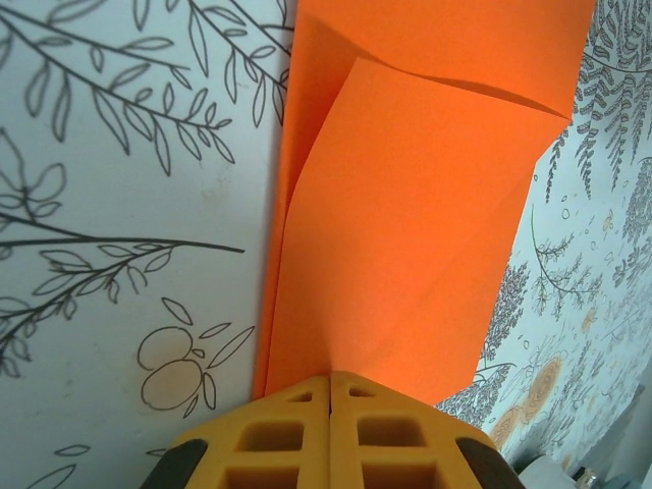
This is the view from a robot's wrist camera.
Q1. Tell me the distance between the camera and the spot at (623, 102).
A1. About 16.0 cm

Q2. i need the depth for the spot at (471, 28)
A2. About 8.6 cm

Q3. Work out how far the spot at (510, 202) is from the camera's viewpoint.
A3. About 12.3 cm

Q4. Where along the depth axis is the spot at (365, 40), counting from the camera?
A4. About 6.9 cm

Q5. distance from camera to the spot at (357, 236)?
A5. About 8.3 cm

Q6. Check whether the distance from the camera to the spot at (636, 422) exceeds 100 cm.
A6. Nope

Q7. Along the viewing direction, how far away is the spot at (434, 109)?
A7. About 8.6 cm

